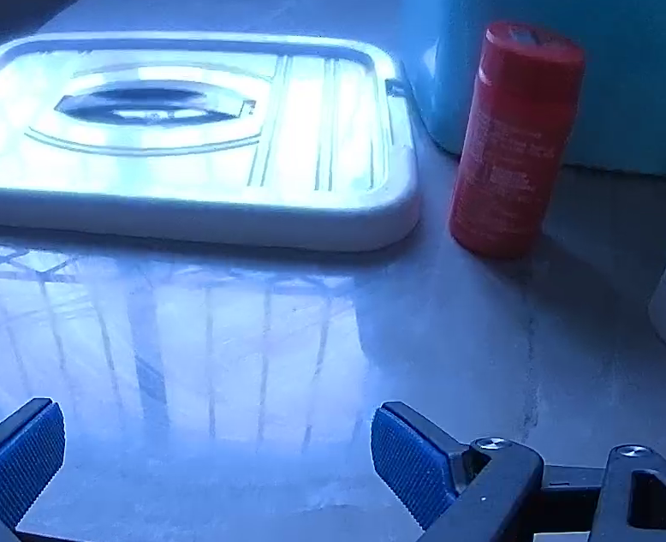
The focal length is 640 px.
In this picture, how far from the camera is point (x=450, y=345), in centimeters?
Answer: 26.6 centimeters
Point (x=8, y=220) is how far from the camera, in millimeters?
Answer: 295 millimeters
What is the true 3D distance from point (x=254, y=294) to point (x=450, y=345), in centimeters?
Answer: 8.7 centimeters
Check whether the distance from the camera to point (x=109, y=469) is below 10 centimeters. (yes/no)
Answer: no
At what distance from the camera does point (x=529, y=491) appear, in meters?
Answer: 0.090 meters
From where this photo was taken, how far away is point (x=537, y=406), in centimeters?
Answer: 24.5 centimeters
